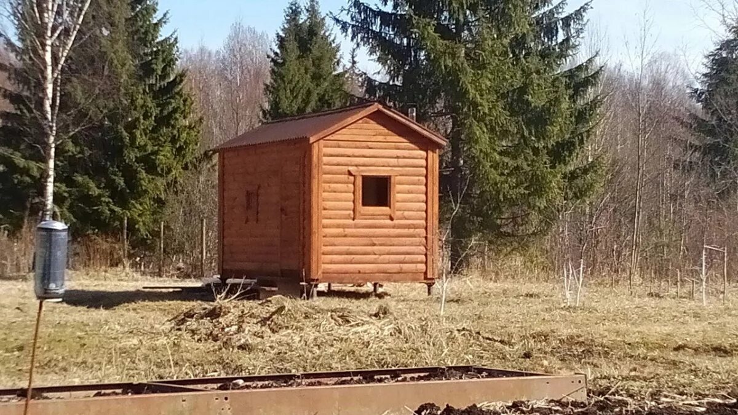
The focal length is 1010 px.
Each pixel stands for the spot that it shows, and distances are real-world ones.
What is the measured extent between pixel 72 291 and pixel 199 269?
8.24 metres

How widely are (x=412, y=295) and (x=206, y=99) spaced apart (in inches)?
1248

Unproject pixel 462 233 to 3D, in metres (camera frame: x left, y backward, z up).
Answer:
(-2.59, -28.05, -0.73)

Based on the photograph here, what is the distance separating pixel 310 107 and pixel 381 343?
21486 mm

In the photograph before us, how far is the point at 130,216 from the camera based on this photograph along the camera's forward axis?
29.1 m

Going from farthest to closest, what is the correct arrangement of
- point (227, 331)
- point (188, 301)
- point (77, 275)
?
point (77, 275)
point (188, 301)
point (227, 331)

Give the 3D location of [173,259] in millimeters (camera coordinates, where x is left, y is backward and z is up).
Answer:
(5955, -30828, -1589)

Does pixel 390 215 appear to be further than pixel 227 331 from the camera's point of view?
Yes

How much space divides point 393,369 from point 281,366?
2.01m

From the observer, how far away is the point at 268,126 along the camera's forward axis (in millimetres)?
22406

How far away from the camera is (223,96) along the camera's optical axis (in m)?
51.8

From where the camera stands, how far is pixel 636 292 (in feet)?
69.5

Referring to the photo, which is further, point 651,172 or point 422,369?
point 651,172

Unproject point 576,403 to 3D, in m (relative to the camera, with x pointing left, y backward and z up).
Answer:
(-1.62, -7.91, -1.53)

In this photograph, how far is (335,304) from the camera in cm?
1748

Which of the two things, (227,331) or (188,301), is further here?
(188,301)

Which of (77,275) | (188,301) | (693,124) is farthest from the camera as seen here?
(693,124)

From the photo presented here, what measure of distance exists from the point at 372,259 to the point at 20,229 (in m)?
14.2

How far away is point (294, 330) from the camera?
41.2ft

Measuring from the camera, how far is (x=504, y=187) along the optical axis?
26938 mm

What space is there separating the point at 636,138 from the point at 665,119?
386 centimetres

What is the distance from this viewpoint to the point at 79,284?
23172mm

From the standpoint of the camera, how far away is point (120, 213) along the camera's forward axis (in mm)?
28891
